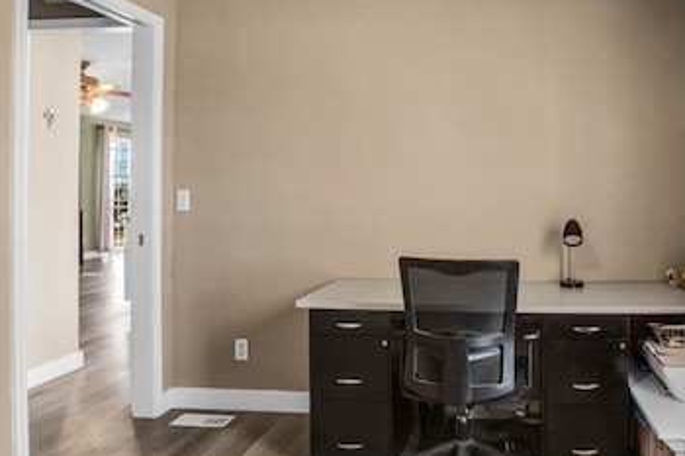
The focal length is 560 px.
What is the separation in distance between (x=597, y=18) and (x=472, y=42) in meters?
0.70

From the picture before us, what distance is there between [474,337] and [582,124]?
146 cm

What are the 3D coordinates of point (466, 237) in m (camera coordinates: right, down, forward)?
(0.71, 0.05, 3.07)

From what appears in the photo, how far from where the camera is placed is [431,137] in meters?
3.10

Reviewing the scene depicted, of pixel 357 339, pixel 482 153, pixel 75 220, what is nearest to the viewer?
pixel 357 339

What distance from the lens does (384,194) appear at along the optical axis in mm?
3177

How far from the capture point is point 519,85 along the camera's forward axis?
9.76 feet

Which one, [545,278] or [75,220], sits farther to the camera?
[75,220]

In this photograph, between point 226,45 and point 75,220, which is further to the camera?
point 75,220

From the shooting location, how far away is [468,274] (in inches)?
86.7

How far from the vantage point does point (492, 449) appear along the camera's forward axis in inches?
93.8

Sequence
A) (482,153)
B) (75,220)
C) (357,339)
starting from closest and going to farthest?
(357,339)
(482,153)
(75,220)

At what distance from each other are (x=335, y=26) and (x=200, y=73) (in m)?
0.83

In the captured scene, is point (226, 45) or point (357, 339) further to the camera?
point (226, 45)

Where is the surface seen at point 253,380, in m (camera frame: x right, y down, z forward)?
(-0.47, 0.87, 3.41)

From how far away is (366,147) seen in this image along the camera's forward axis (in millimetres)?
3188

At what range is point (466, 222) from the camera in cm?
307

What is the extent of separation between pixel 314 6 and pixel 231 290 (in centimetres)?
169

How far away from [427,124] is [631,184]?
1183 mm

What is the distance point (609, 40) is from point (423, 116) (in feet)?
3.64

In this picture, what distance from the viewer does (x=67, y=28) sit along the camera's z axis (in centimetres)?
361

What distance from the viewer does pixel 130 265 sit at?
345cm

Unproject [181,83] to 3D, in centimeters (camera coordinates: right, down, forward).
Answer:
(-89, -84, 346)
